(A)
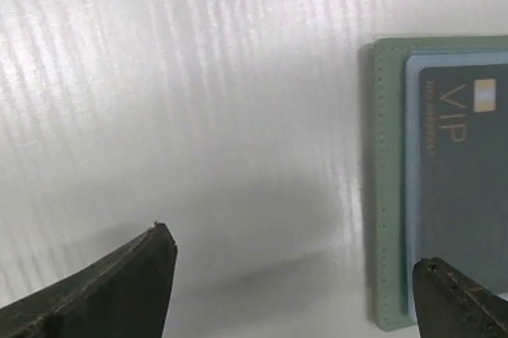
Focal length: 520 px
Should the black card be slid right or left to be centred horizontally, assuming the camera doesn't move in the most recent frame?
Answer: left
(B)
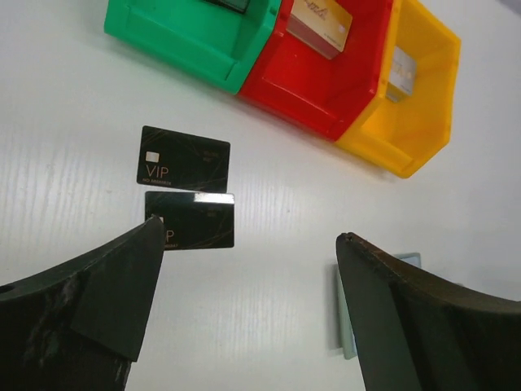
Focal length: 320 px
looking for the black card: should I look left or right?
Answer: left
